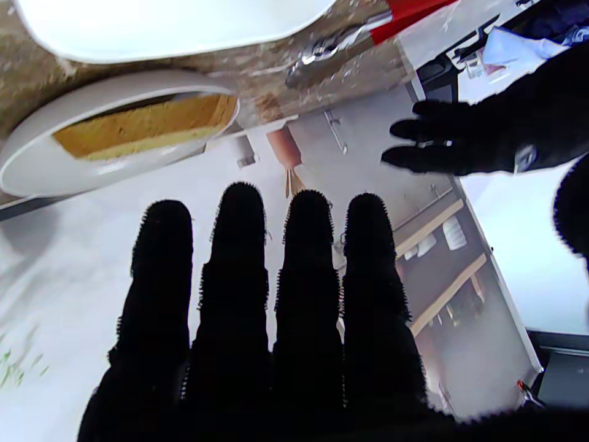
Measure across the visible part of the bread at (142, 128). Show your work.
Physical size ≈ 16.6 cm
Endpoints: (62, 146), (235, 108)
Apparent size = √((235 − 62)² + (146 − 108)²) = 177 px
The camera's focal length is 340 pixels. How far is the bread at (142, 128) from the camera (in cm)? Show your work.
Distance from the camera = focal length × physical size / apparent size = 340 × 16.6 / 177 = 31.9 cm
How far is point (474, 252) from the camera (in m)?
0.989
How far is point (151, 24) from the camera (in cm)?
15.8
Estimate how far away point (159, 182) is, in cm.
67.5
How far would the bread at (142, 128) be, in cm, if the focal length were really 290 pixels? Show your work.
Distance from the camera = focal length × physical size / apparent size = 290 × 16.6 / 177 = 27.2 cm
